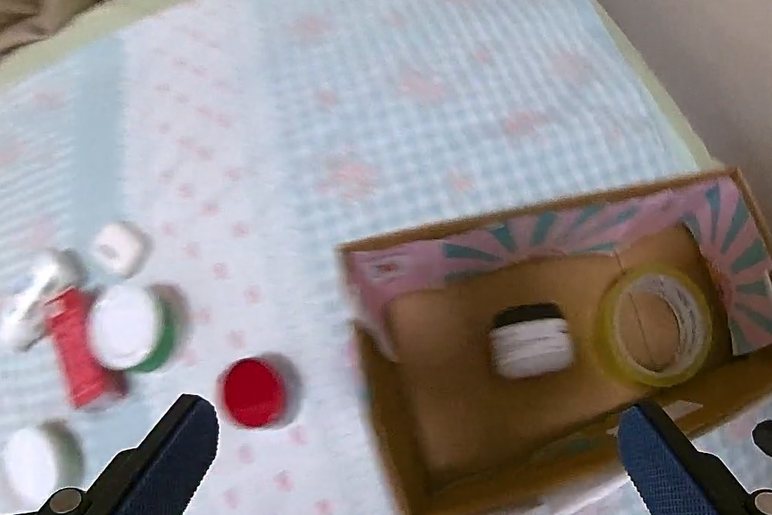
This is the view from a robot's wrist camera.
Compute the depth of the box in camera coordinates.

~28.4 centimeters.

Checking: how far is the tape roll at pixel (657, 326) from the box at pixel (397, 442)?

~26.1 centimeters.

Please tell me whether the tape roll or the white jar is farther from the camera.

The tape roll.

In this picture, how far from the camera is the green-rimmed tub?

~34.5 centimeters.

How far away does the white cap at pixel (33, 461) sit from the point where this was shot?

~32.0 centimeters.

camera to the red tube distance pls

~33.5 centimeters.

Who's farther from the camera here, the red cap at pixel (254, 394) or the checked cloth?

The checked cloth.

